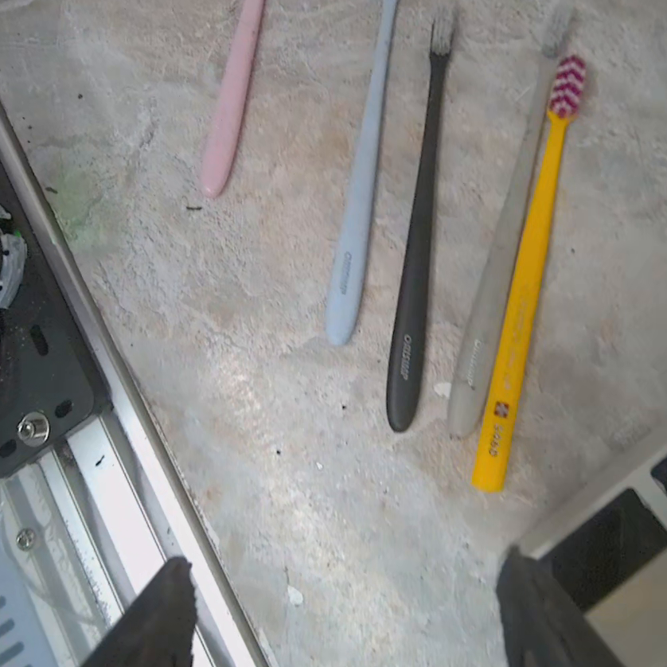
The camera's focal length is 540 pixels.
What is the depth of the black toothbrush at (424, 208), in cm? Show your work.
True span ≈ 18.8 cm
Edge pixels: (398, 430), (449, 5)
Span in the image = √((449 - 398)² + (430 - 5)²) = 428 px
Distance from the camera = focal length · true span / span in the image = 540 · 18.8 / 428 = 23.7 cm
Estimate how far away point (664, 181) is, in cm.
23.8
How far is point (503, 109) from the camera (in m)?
0.26
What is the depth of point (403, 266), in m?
0.25
